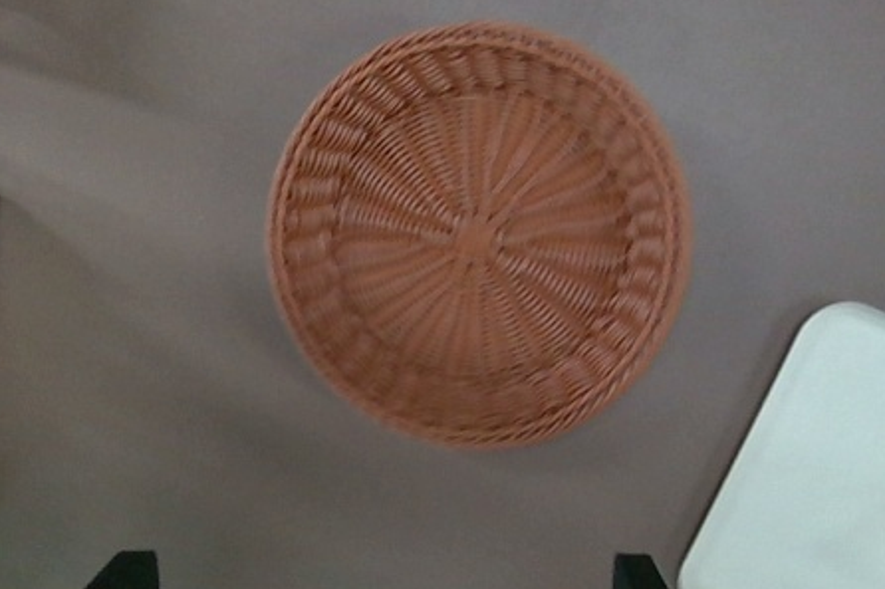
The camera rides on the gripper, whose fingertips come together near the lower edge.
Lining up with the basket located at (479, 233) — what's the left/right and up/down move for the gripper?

Right: 0.036 m, up: 0.045 m.

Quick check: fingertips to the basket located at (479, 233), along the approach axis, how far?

0.421 m.

